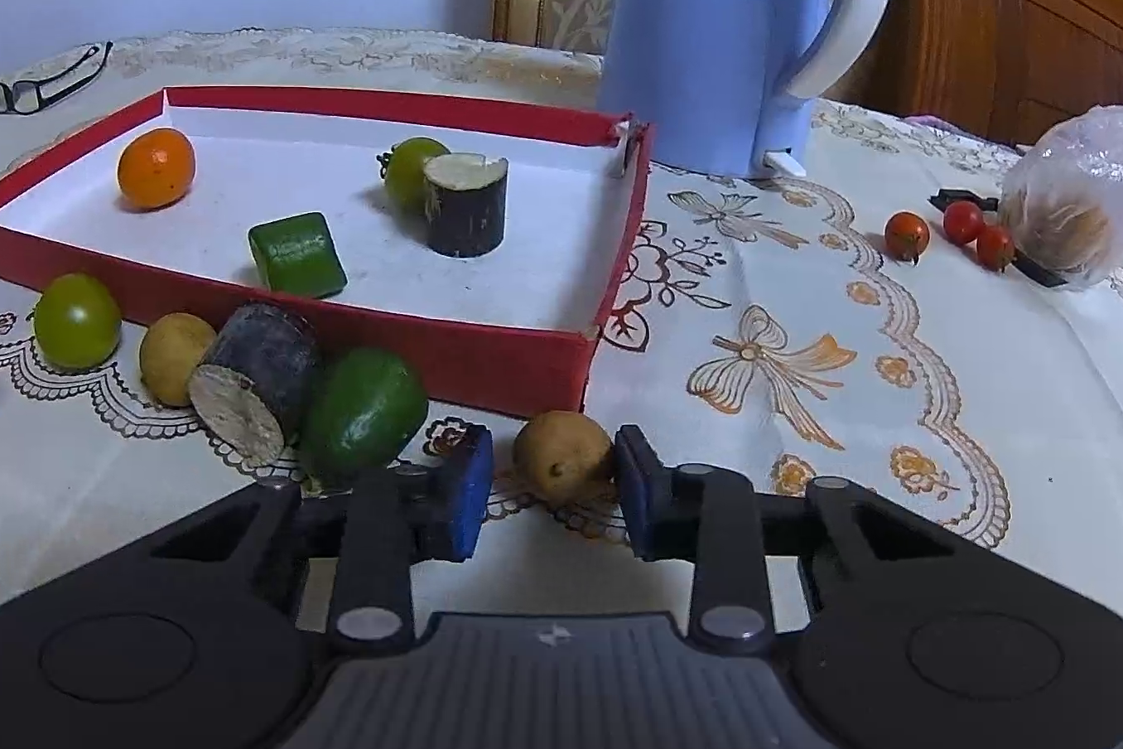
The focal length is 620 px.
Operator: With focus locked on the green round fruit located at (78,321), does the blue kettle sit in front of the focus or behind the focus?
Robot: behind the focus
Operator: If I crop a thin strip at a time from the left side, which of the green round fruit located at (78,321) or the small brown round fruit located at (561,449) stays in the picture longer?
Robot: the small brown round fruit
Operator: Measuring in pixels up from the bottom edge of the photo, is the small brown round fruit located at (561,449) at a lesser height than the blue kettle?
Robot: yes
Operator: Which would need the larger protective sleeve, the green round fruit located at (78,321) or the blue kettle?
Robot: the blue kettle
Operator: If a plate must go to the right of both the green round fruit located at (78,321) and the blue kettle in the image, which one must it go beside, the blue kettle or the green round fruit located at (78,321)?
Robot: the blue kettle
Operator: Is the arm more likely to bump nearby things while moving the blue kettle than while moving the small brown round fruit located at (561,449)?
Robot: yes
